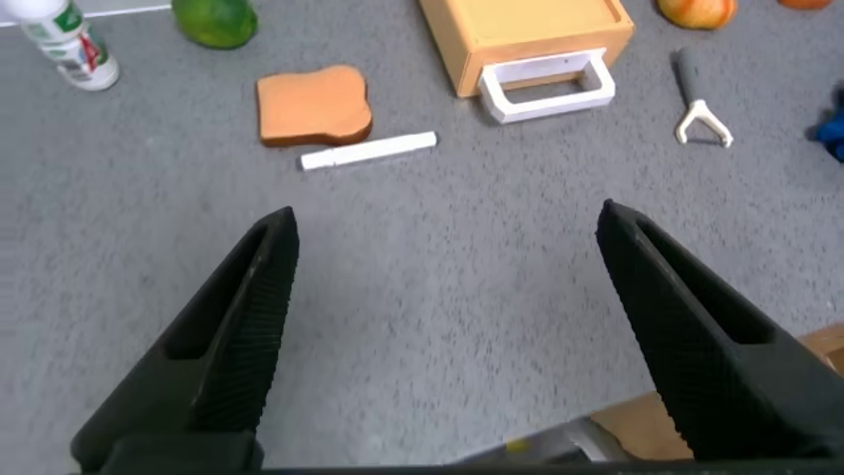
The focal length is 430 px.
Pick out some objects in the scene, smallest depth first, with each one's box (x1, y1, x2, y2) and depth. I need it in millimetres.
- white bottle: [3, 0, 120, 91]; 382 mm
- cardboard box: [591, 323, 844, 460]; 384 mm
- cardboard box: [419, 0, 636, 98]; 427 mm
- white marker: [301, 132, 438, 170]; 435 mm
- toy bread slice: [257, 65, 372, 146]; 444 mm
- blue object: [816, 91, 844, 164]; 505 mm
- gray peeler: [675, 48, 733, 148]; 537 mm

